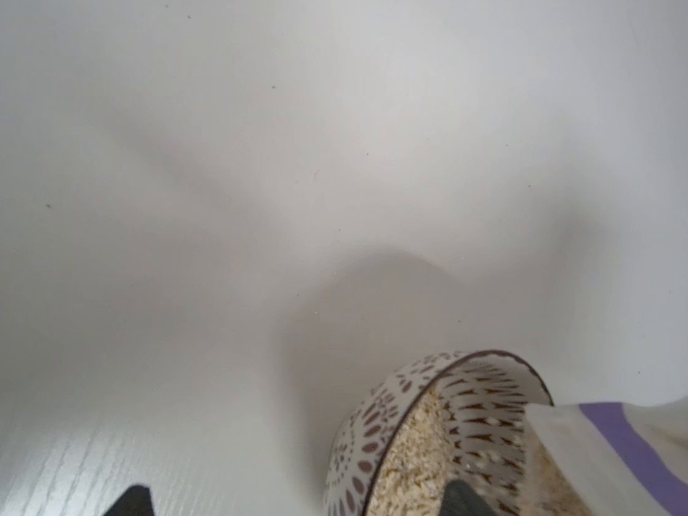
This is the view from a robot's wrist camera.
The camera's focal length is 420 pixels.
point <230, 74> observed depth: 5.7 inches
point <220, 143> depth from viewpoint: 5.7 inches
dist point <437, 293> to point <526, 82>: 5.4 inches
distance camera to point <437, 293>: 8.5 inches
